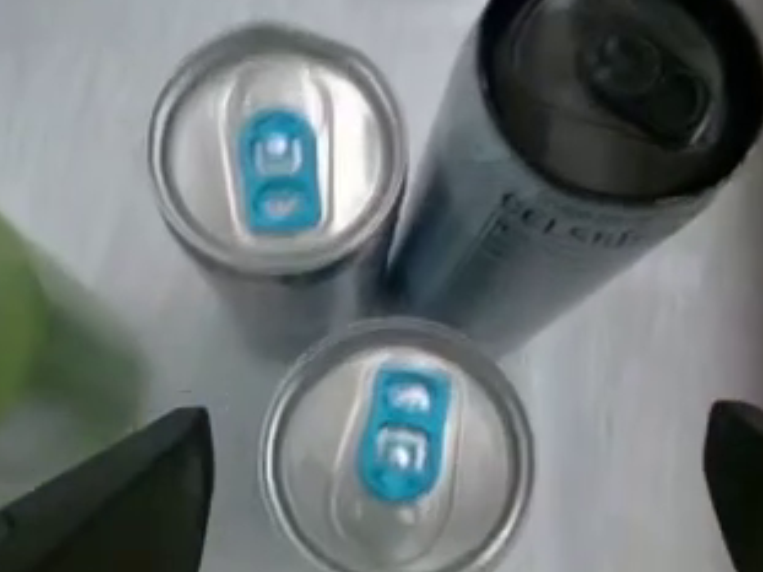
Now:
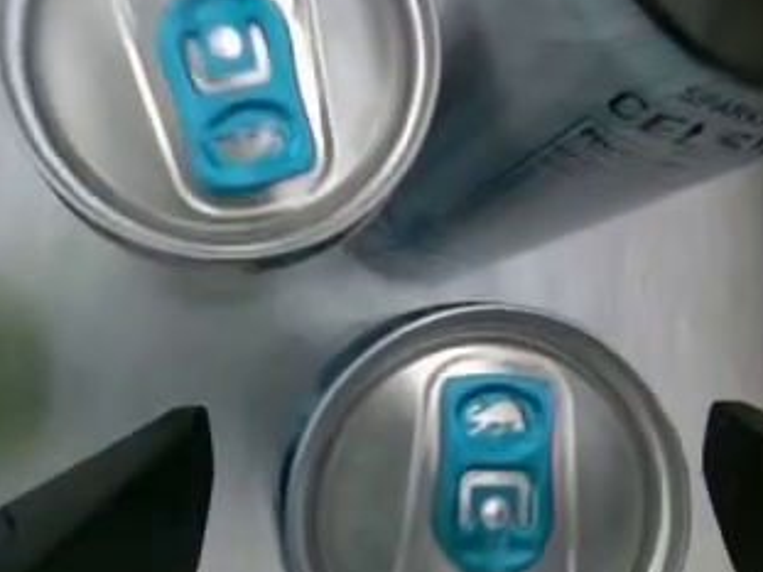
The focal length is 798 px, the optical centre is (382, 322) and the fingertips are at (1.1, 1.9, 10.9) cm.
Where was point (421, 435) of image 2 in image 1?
[358, 403]
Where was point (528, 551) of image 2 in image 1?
[422, 489]
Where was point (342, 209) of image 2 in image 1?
[335, 249]
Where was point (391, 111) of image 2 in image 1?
[373, 193]
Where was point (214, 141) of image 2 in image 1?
[262, 201]
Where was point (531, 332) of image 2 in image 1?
[440, 346]
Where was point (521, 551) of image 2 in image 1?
[417, 488]
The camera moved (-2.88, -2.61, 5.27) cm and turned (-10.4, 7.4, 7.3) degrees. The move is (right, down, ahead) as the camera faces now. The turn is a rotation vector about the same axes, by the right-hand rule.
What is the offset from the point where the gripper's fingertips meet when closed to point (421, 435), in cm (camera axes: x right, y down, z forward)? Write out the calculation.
Match in image 1: (358, 403)
Lens distortion: small
With the camera's turn undone = (358, 403) rotated by (10.4, -7.4, -7.3) degrees = (255, 267)
Disparity in y = 267 - 435 = -168 px
Pixels from centre = 267 - 322 = -55 px
Depth = (focal length × move down - pixels from centre × move ahead) / disparity = (798 × (-2.61) - (-55) × 5.27) / (-168) = (-2082.78 - (-289.85)) / (-168) = -1792.93 / (-168) = 10.7 cm
Right of the camera = (x - centre x) × depth / focal length = (421 - 382) × 10.7 / 798 = 0.5 cm
Down from the camera = (y - centre y) × depth / focal length = (435 - 322) × 10.7 / 798 = 1.5 cm
From the fingertips = (right, down, depth) - fingertips = (0.5, 1.5, 10.7) - (1.1, 1.9, 10.9) = (-0.6, -0.4, -0.2) cm
Would closing now pinch that exact spot? yes
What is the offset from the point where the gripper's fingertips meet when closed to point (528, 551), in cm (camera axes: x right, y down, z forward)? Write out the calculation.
Match in image 1: (422, 489)
Lens distortion: small
With the camera's turn undone = (422, 489) rotated by (10.4, -7.4, -7.3) degrees = (330, 342)
Disparity in y = 342 - 551 = -209 px
Pixels from centre = 342 - 322 = 20 px
Depth = (focal length × move down - pixels from centre × move ahead) / disparity = (798 × (-2.61) - 20 × 5.27) / (-209) = (-2082.78 - 105.4) / (-209) = -2188.18 / (-209) = 10.5 cm
Right of the camera = (x - centre x) × depth / focal length = (528 - 382) × 10.5 / 798 = 1.9 cm
Down from the camera = (y - centre y) × depth / focal length = (551 - 322) × 10.5 / 798 = 3.0 cm
From the fingertips = (right, down, depth) - fingertips = (1.9, 3.0, 10.5) - (1.1, 1.9, 10.9) = (0.8, 1.1, -0.4) cm
Would closing now pinch that exact spot? yes
